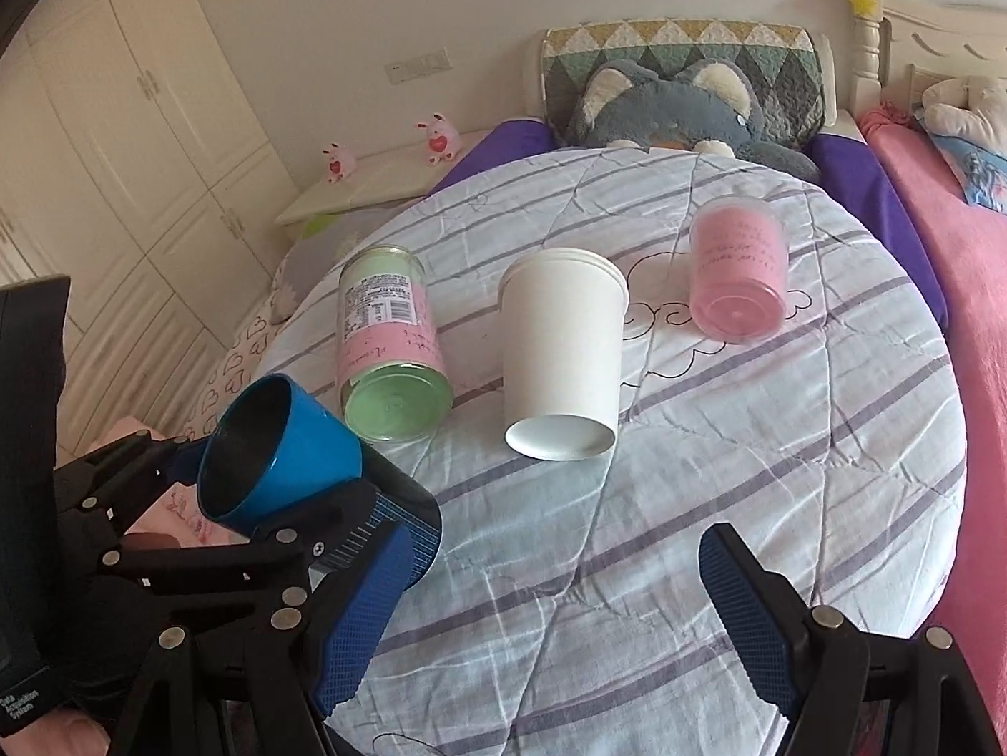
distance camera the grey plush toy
approximately 68.8cm
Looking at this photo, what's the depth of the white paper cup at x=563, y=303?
approximately 21.0cm
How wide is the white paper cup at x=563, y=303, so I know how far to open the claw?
approximately 5.8cm
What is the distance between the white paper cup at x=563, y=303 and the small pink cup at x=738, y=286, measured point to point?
approximately 9.2cm
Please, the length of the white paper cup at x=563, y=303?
approximately 10.9cm
